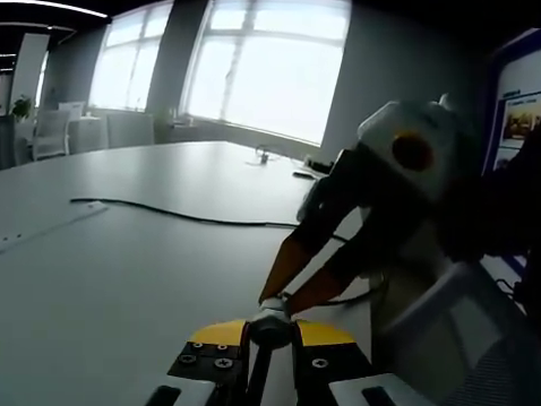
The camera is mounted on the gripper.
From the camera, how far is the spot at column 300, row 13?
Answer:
Roughly 2.10 metres.
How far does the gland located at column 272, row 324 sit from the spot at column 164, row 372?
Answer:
My estimate is 0.17 metres.
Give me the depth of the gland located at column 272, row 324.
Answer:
It's 0.11 metres away.
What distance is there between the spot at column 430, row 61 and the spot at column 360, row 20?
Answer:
Somewhere around 0.84 metres.
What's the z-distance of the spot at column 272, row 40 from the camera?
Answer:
2.31 metres.
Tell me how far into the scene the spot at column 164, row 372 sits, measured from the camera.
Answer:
Around 0.18 metres.
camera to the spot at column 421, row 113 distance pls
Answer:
Depth: 0.11 metres.
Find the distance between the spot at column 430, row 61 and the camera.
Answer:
Roughly 1.70 metres.
